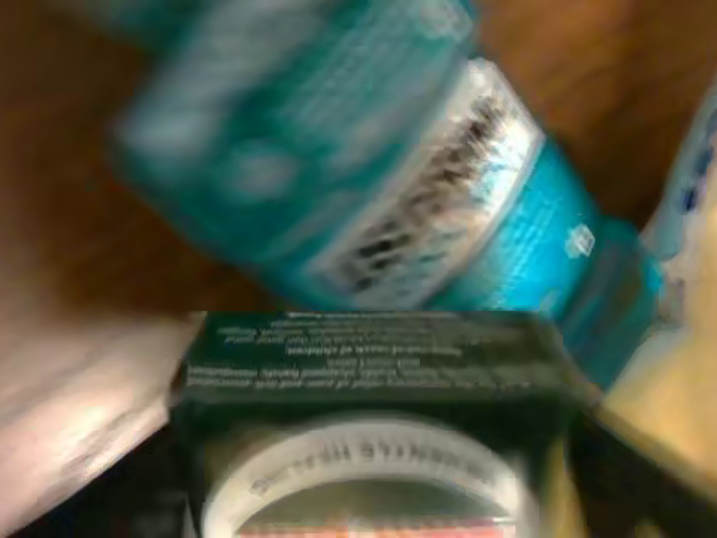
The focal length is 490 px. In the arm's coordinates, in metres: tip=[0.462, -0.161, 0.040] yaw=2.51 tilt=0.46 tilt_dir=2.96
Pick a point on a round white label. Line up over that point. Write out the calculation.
Round white label: pixel (372, 447)
Where the gripper would land: (366, 444)
Gap right in the picture ≈ -0.004 m
Gap up in the picture ≈ 0.009 m
Picture right, in the arm's axes = (cos(yaw), sin(yaw)) = (cos(2.51), sin(2.51)) = (-0.807, 0.590)
Picture up, in the arm's axes = (-sin(yaw), cos(yaw)) = (-0.590, -0.807)
Move = gap right × picture right + gap up × picture up = -0.004 × (-0.807, 0.590) + 0.009 × (-0.590, -0.807) = (-0.002, -0.010) m
Goal = tip + move = (0.462, -0.161) + (-0.002, -0.010) = (0.460, -0.171) m
Distance to move = √((-0.002)² + (-0.010)²) = 0.010 m
Lined up before moving (within 0.02 m)? 0.010 < 0.02, so yes
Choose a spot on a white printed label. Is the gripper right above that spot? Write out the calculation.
White printed label: pixel (435, 183)
Where the gripper would land: (366, 444)
Gap right in the picture ≈ 0.018 m
Gap up in the picture ≈ 0.050 m
Picture right, in the arm's axes = (cos(yaw), sin(yaw)) = (cos(2.51), sin(2.51)) = (-0.807, 0.590)
Picture up, in the arm's axes = (-sin(yaw), cos(yaw)) = (-0.590, -0.807)
Move = gap right × picture right + gap up × picture up = 0.018 × (-0.807, 0.590) + 0.050 × (-0.590, -0.807) = (-0.044, -0.030) m
Goal = tip + move = (0.462, -0.161) + (-0.044, -0.030) = (0.418, -0.191) m
Distance to move = √((-0.044)² + (-0.030)²) = 0.053 m
Lined up (within 0.02 m)? 0.053 ≥ 0.02, so no
